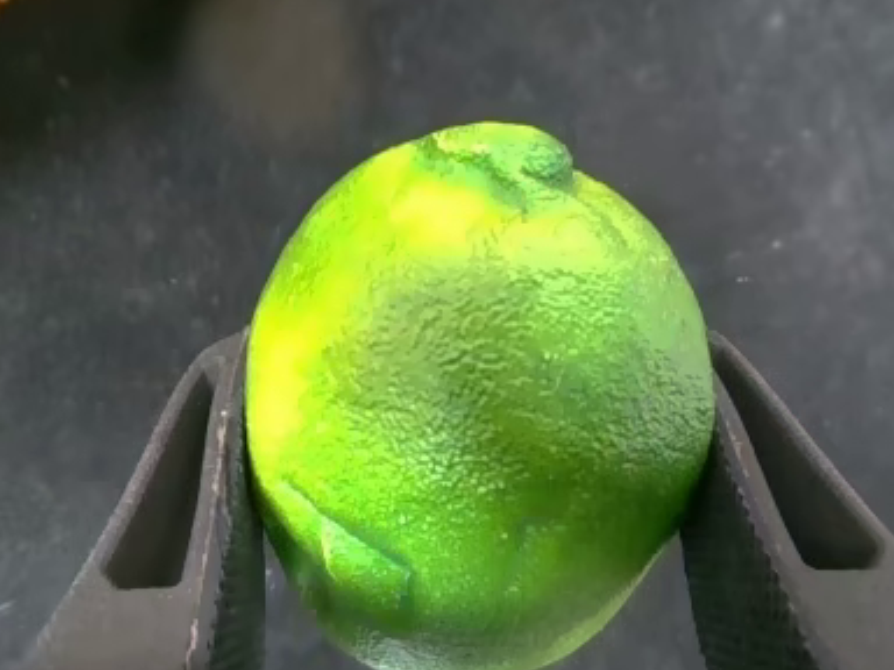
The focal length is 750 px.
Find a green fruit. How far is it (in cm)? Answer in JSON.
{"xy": [480, 391], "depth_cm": 7.2}
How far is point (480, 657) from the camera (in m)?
0.086
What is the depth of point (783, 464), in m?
0.085
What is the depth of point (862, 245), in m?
0.193
